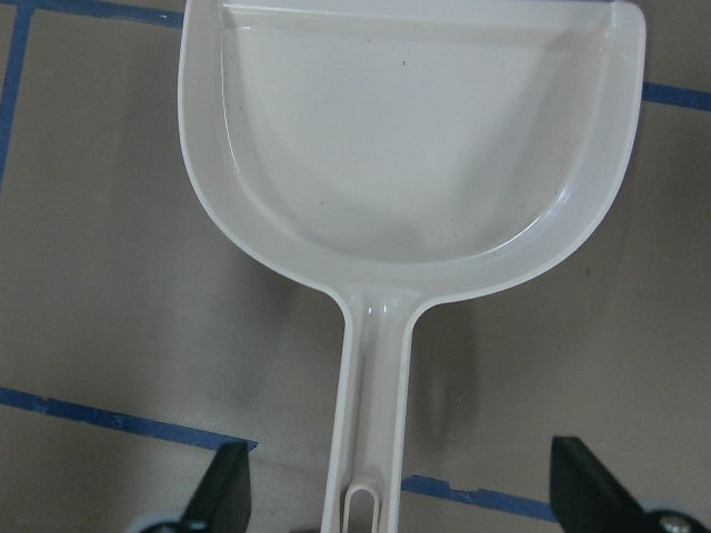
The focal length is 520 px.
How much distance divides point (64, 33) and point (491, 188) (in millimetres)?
253

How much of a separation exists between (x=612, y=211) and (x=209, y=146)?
0.21m

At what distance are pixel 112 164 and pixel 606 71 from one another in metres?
0.26

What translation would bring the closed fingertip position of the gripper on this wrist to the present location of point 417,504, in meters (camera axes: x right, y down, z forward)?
(0.020, 0.068, 0.113)

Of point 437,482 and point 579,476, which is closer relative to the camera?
point 579,476

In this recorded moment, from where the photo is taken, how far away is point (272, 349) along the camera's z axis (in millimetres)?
281

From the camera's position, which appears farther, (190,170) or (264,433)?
(264,433)

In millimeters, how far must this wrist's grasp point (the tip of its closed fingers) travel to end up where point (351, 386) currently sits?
45

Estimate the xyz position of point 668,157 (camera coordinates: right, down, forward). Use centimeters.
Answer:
(15.9, -5.6, 26.4)

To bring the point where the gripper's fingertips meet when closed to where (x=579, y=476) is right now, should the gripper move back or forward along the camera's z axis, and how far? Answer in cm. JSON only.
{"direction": "back", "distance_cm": 3.3}

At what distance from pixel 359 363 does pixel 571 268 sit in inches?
5.20

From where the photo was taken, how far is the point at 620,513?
0.11 m

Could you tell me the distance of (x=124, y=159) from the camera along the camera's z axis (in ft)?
0.94

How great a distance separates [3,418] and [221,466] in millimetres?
235

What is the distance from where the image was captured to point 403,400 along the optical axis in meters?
0.20

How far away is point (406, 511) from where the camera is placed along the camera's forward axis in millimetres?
273

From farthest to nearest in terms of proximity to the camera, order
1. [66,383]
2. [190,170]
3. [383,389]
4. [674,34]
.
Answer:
[66,383] > [674,34] > [190,170] > [383,389]

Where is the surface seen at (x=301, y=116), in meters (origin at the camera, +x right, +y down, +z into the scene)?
(-0.030, -0.080, 0.274)

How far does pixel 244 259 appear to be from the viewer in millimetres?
282

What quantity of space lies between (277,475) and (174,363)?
8.3 centimetres

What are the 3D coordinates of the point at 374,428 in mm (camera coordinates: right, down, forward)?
(7, 64, 204)

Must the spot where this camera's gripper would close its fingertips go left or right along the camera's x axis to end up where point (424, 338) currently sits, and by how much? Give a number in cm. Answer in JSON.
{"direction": "right", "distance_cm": 2.4}

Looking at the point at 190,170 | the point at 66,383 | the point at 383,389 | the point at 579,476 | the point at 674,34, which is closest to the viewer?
the point at 579,476

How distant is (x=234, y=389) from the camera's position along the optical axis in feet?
0.93

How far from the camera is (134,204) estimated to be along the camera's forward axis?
287 mm

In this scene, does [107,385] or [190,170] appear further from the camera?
[107,385]

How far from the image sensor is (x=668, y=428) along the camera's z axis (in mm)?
263
